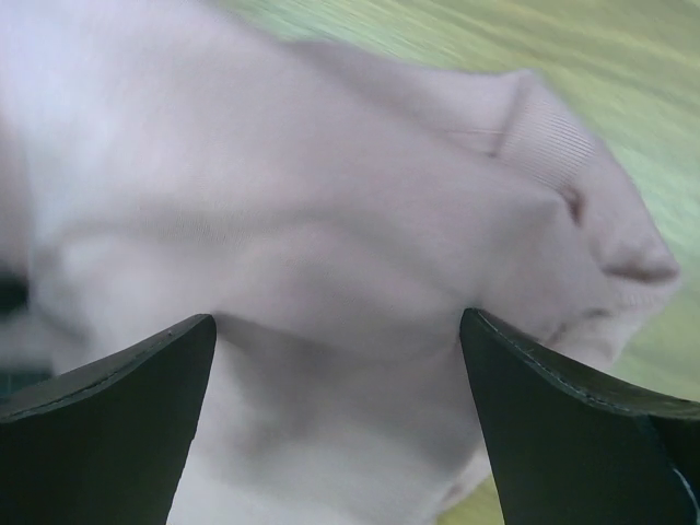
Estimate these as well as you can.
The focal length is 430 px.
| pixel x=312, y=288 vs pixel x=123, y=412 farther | Pixel x=312, y=288. |
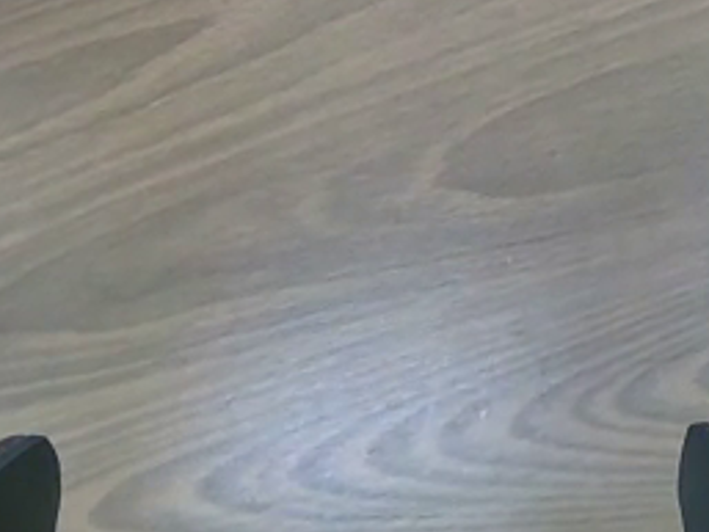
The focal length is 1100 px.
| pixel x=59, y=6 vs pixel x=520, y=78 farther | Pixel x=59, y=6. |
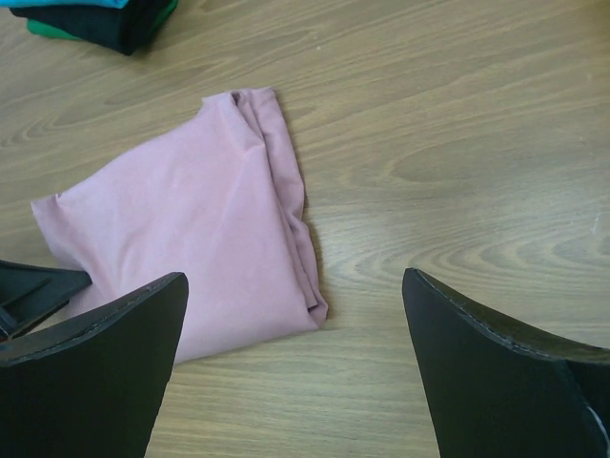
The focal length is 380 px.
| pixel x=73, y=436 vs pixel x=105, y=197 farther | Pixel x=105, y=197. |
